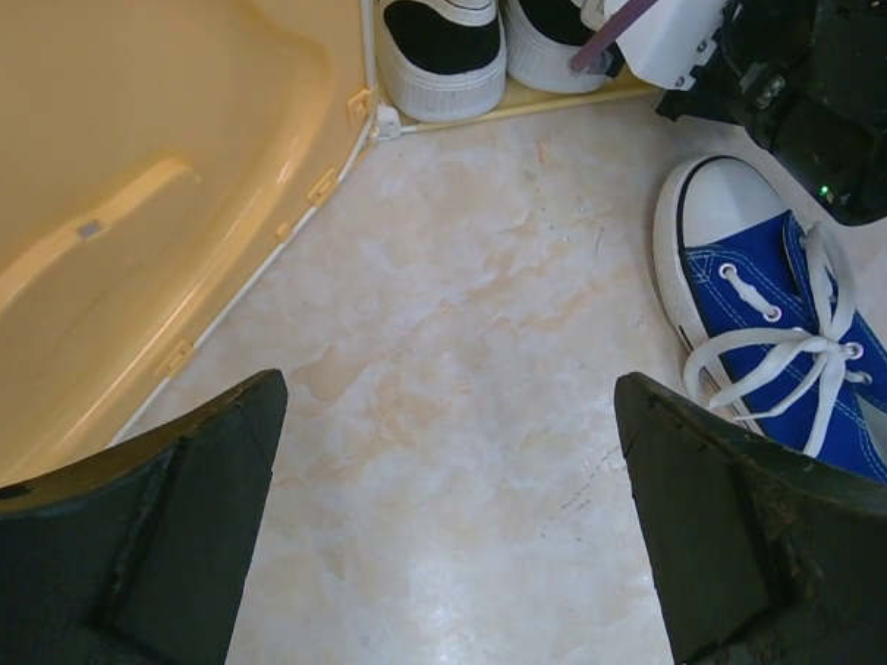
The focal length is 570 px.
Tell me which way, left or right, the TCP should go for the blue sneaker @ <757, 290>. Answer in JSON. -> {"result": "right"}
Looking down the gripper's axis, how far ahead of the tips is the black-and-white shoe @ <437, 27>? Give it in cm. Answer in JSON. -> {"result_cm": 23.2}
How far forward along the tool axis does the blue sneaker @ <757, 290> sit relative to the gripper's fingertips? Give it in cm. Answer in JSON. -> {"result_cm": 13.8}
